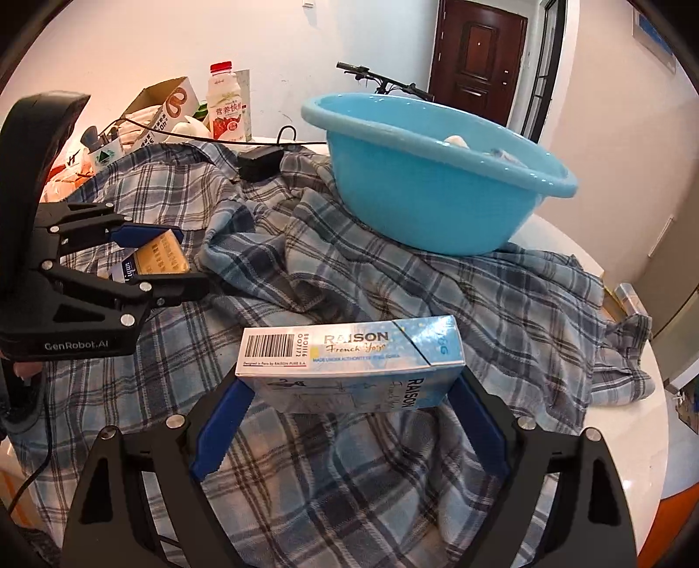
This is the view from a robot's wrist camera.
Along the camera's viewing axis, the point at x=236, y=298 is 193 mm out.
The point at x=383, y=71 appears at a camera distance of 1646 mm.
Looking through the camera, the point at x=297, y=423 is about 145 mm away.
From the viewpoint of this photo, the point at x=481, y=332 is 197 mm away.
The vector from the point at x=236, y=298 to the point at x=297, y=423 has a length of 104 mm.
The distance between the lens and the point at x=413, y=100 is 325 mm.
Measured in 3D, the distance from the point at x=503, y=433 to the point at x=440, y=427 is 88 mm.
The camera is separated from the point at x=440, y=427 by 142 mm.
